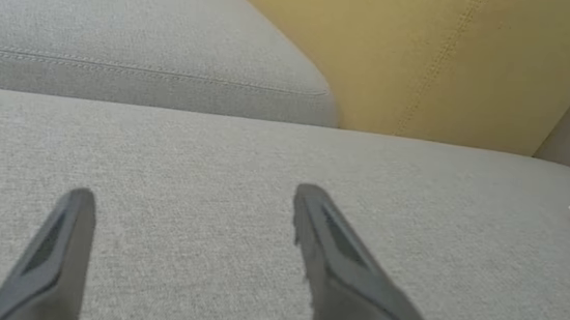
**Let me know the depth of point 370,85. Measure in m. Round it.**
Around 0.71 m

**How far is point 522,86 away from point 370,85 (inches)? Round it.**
Around 7 in

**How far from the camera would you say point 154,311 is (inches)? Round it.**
Around 8 in

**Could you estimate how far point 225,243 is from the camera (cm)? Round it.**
Around 25 cm

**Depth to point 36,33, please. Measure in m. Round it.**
Around 0.47 m

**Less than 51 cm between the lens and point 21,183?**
Yes

